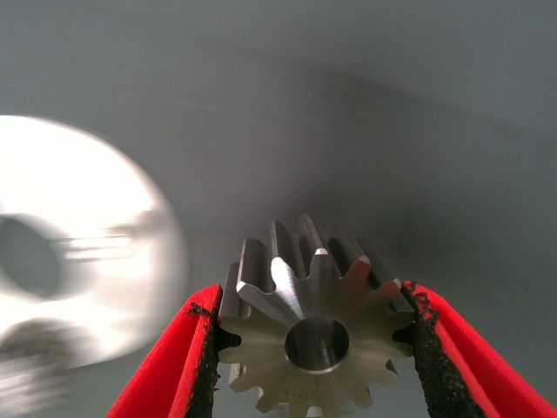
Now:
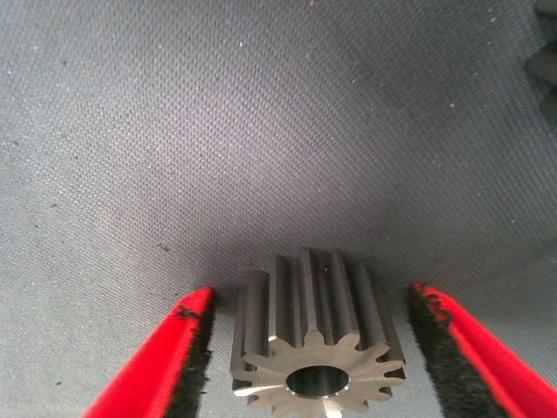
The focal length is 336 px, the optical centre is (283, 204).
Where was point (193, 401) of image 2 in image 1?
on the gripper
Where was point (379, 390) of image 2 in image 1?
on the gripper
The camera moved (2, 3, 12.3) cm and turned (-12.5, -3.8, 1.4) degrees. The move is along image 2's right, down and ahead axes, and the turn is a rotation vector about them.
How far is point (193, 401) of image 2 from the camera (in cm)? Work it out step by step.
Match in image 1: it moves with the camera, so can't triangulate
Depth by eye ≈ 7.2 cm
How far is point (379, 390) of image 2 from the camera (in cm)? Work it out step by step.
Match in image 1: it moves with the camera, so can't triangulate
Depth by eye ≈ 8.2 cm
